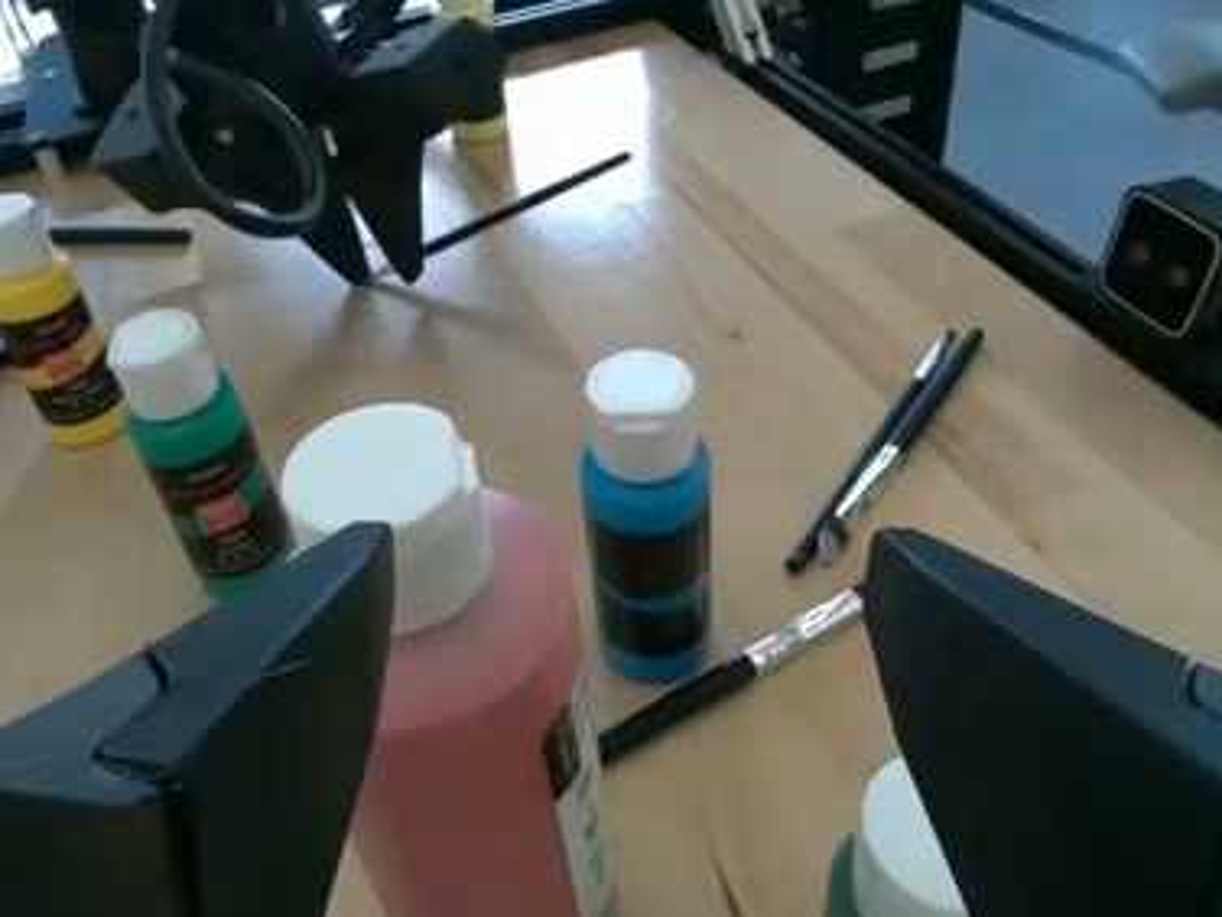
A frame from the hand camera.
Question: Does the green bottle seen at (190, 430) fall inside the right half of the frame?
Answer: No

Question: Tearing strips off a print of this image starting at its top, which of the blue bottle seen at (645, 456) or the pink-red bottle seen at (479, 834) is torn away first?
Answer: The blue bottle

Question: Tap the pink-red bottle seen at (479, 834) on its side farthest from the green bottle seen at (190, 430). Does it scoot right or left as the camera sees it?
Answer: Left

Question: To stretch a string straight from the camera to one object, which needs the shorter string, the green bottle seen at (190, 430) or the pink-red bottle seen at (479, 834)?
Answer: The pink-red bottle

